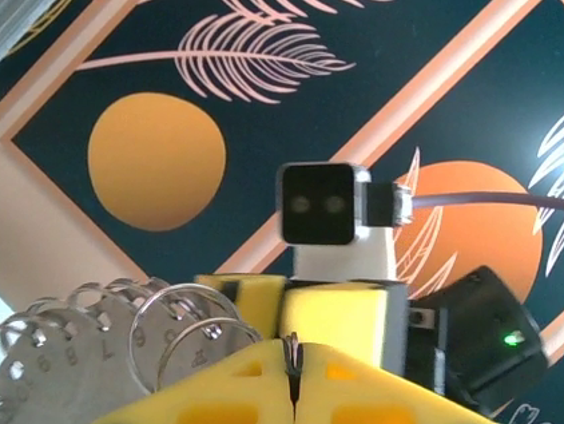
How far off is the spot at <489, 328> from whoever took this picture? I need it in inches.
Somewhere near 11.4 inches.

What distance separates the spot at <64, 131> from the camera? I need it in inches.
Its depth is about 26.7 inches.

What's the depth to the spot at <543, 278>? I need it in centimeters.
Looks like 67.8 centimeters.

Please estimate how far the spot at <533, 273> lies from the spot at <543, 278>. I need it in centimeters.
I'd say 1.4 centimeters.

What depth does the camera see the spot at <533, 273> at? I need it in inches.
I'd say 26.7 inches.

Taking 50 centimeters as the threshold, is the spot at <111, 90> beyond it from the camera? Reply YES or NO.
YES

